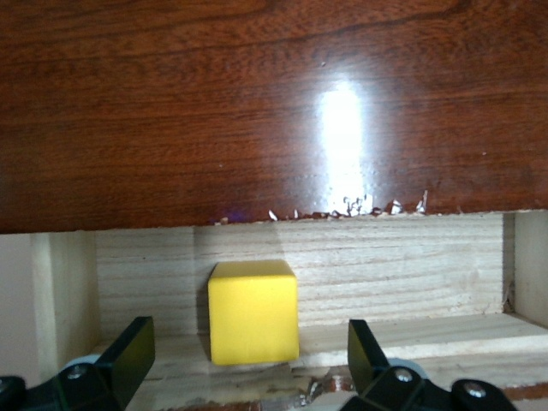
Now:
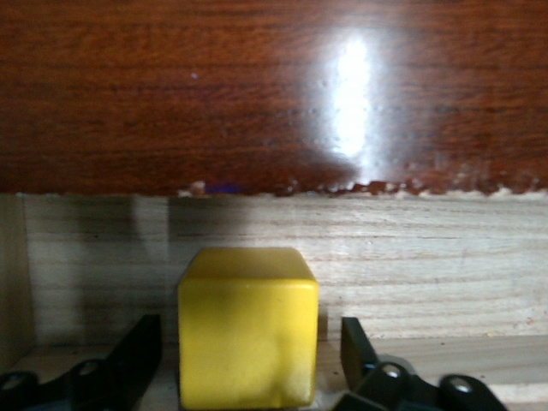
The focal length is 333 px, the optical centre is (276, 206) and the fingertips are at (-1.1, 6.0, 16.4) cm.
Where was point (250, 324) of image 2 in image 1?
[254, 306]
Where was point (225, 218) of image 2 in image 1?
[233, 241]
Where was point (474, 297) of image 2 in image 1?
[416, 289]
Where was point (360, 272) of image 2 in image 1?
[331, 275]
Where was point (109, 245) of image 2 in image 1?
[153, 264]
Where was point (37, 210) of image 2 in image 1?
[103, 242]
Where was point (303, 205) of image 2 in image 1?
[287, 229]
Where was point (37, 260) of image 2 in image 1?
[103, 277]
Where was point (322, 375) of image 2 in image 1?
[306, 345]
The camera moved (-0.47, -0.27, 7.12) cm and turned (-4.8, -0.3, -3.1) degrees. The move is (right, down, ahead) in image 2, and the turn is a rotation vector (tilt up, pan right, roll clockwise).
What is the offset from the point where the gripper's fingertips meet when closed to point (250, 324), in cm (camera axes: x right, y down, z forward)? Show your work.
Match in image 1: (254, 306)
Lens distortion: small
Corrected for the turn = (254, 306) rotated by (4.8, 0.3, 3.1) degrees = (252, 275)
Disparity in y = 275 − 324 = -49 px
Pixels from centre = 275 − 206 = 69 px
Depth = (focal length × move down − pixels from centre × move ahead) / disparity = (333 × (-0.27) − 69 × 7.12) / (-49) = (-89.91 − 491.28) / (-49) = -581.19 / (-49) = 11.9 cm
Right of the camera = (x − centre x) × depth / focal length = (250 − 276) × 11.9 / 333 = -0.9 cm
Down from the camera = (y − centre y) × depth / focal length = (324 − 206) × 11.9 / 333 = 4.2 cm
Offset = (right, down, depth) − fingertips = (-0.9, 4.2, 11.9) − (-1.1, 6.0, 16.4) = (0.2, -1.8, -4.5) cm
Would closing now pinch that exact spot? no
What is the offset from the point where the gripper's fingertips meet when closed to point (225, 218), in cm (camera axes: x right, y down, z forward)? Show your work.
Match in image 1: (233, 241)
Lens distortion: small
Corrected for the turn = (233, 241) rotated by (4.8, 0.3, 3.1) degrees = (234, 211)
Disparity in x = 234 − 225 = 9 px, too small to triangulate
Depth ≈ 16.2 cm
Right of the camera = (x − centre x) × depth / focal length = (225 − 276) × 16.2 / 333 = -2.5 cm
Down from the camera = (y − centre y) × depth / focal length = (218 − 206) × 16.2 / 333 = 0.6 cm
Offset = (right, down, depth) − fingertips = (-2.5, 0.6, 16.2) − (-1.1, 6.0, 16.4) = (-1.4, -5.4, -0.2) cm
Would closing now pinch that exact spot? no
